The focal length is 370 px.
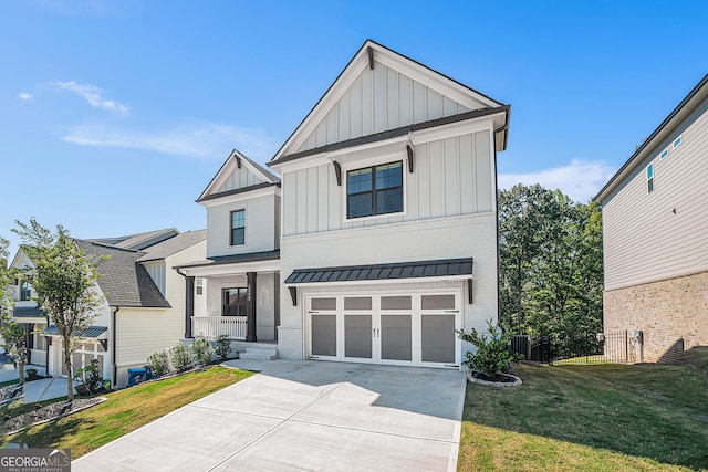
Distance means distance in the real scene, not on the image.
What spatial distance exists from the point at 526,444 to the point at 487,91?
8941 millimetres

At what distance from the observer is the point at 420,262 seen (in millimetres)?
10625

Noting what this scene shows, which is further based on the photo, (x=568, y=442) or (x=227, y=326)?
(x=227, y=326)

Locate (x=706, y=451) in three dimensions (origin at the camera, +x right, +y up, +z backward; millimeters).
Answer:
(4653, -2849, -4941)

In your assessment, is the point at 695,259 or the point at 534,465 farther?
the point at 695,259

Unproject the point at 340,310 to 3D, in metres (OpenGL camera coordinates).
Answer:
(-0.44, -2.38, -12.01)

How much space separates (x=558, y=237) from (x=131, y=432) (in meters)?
32.8

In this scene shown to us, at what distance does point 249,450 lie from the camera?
576 cm

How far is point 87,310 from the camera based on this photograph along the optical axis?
10.8 meters

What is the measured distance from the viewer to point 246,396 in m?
8.54

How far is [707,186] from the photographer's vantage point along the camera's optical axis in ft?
37.4

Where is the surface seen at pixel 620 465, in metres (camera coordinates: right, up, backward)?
(3.30, -2.86, -4.65)

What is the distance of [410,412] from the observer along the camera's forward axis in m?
6.87

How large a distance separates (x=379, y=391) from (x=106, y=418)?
19.8 ft

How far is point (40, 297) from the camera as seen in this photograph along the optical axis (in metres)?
10.0

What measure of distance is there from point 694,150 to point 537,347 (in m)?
8.43

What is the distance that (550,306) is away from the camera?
102 ft

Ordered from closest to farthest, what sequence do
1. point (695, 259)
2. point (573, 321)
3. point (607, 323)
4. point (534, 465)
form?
point (534, 465), point (695, 259), point (607, 323), point (573, 321)

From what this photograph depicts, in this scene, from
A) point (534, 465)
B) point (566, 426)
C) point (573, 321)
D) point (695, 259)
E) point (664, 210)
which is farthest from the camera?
point (573, 321)

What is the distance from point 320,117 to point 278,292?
7489mm

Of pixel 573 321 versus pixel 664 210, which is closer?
pixel 664 210

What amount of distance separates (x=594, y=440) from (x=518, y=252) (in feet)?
94.2

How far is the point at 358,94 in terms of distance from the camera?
41.2 ft
